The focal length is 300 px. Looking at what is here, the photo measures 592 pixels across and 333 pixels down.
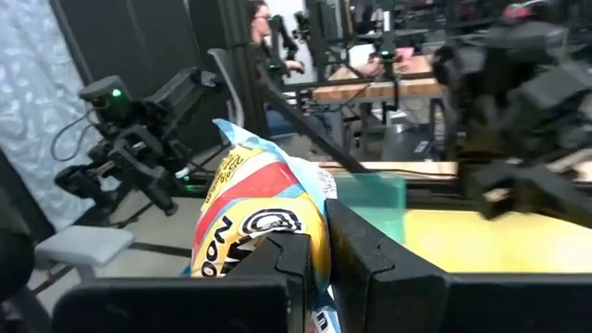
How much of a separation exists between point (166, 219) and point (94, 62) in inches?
54.70

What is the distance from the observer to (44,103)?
1964 mm

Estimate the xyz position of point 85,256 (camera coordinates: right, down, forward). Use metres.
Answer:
(-0.386, 0.169, 0.552)

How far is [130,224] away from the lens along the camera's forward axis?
2341 millimetres

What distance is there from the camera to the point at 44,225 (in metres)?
1.837

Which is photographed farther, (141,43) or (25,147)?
(141,43)

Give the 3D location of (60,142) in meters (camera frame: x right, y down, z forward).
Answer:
(-1.591, -0.150, 2.029)

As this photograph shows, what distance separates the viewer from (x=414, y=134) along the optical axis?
248.5cm

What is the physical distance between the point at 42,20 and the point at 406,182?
2647 millimetres

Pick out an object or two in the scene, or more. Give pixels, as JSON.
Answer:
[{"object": "bag", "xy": [259, 208]}]

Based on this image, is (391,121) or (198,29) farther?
(198,29)

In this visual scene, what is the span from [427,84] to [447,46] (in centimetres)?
92.2

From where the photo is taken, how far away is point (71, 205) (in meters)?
2.034

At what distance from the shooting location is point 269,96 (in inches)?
20.54

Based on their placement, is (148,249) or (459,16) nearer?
(148,249)

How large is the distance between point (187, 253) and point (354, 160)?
5.495 ft

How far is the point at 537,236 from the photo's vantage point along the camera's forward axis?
382 mm

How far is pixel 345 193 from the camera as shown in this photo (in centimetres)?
53.7
